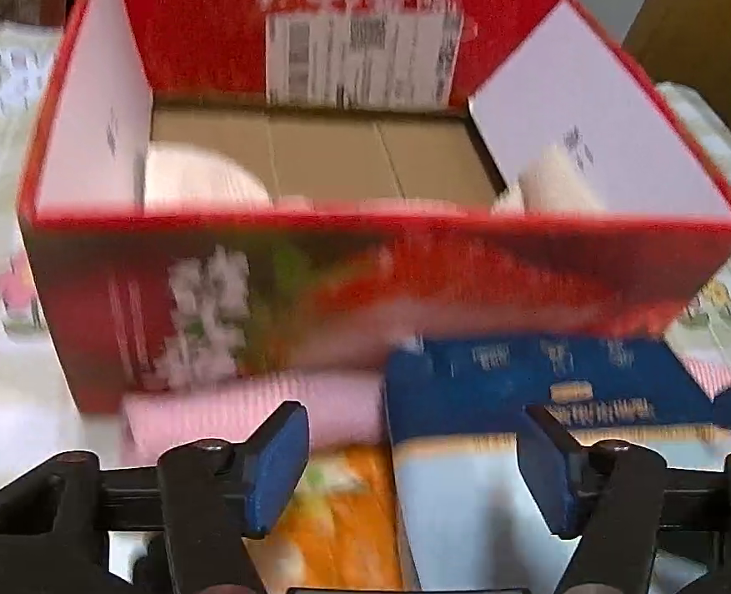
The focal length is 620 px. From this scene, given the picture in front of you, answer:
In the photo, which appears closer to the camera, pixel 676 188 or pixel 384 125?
pixel 676 188

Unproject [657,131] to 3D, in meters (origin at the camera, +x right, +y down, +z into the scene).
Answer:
(0.160, -0.091, 0.309)

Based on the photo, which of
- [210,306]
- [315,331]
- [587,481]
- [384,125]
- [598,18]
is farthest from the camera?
[598,18]

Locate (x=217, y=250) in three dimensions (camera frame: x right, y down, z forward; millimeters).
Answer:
(-46, -14, 191)

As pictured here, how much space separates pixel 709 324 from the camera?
390 mm

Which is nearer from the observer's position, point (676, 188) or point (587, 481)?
point (587, 481)

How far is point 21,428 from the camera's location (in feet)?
0.821

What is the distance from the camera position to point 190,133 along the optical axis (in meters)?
0.381

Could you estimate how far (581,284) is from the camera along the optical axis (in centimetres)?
25.4

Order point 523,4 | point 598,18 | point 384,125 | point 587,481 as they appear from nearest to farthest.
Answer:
1. point 587,481
2. point 523,4
3. point 384,125
4. point 598,18

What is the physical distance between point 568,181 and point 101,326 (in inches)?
10.52

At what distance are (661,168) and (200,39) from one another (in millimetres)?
284

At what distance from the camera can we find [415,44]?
0.392 metres

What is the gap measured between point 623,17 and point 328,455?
836mm

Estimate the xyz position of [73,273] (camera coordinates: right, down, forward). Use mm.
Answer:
(-94, -7, 185)

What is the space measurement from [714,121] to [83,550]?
2.370ft

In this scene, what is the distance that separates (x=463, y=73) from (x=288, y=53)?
126 mm

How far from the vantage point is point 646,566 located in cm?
6.5

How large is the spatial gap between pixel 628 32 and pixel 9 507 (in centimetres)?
91.6

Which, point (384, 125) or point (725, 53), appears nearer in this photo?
point (384, 125)

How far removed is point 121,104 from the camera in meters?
0.298

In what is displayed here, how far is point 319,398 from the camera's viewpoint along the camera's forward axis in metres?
0.252

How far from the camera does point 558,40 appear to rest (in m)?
0.380
